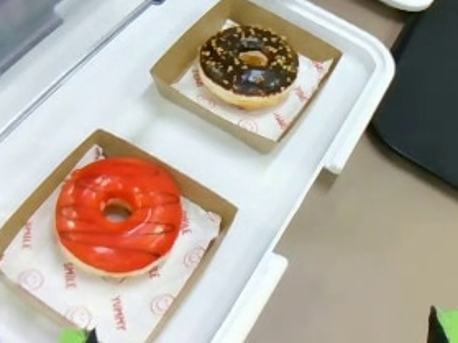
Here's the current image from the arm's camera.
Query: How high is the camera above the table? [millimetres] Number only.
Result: 409
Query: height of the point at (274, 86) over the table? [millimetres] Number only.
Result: 30
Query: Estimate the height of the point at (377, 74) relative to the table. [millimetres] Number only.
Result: 23
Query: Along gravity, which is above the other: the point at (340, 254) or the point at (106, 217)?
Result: point at (106, 217)
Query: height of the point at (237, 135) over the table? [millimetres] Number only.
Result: 15
